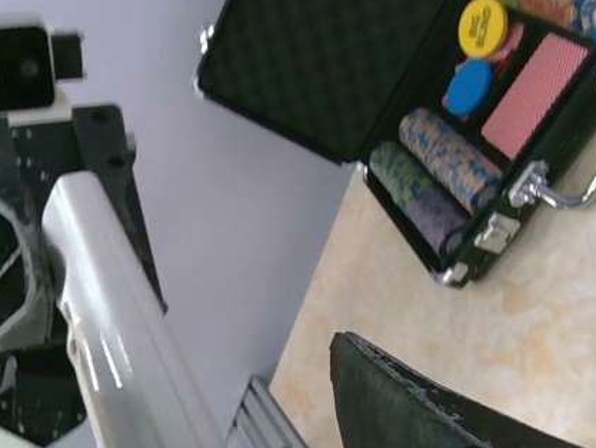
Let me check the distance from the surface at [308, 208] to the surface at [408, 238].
27.2 centimetres
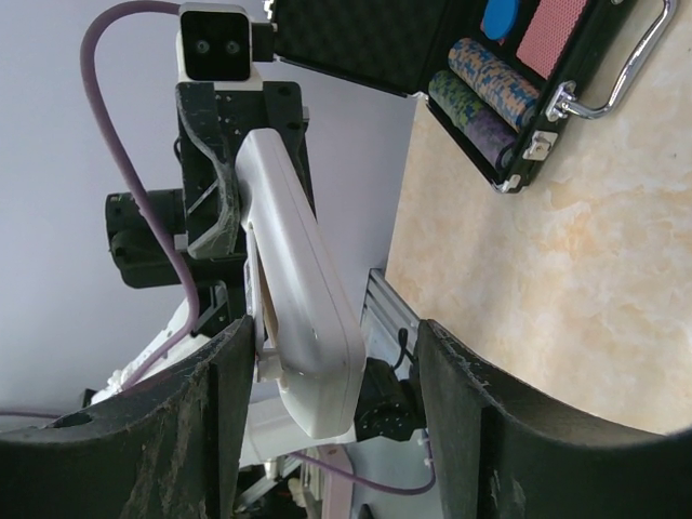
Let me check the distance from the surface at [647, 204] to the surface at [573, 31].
14.8 centimetres
